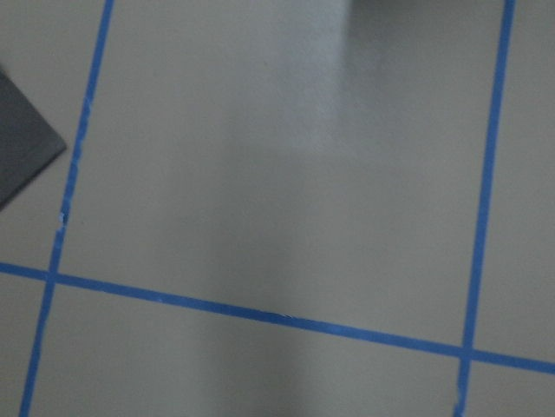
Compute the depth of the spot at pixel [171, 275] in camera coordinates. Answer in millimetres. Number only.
389
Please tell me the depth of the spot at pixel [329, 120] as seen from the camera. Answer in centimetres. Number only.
39.4
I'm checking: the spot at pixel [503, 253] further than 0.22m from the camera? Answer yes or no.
Yes
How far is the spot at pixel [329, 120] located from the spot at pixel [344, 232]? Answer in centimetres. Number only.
11.1
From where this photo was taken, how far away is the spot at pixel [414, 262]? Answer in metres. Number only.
0.378
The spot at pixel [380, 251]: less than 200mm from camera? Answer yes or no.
No
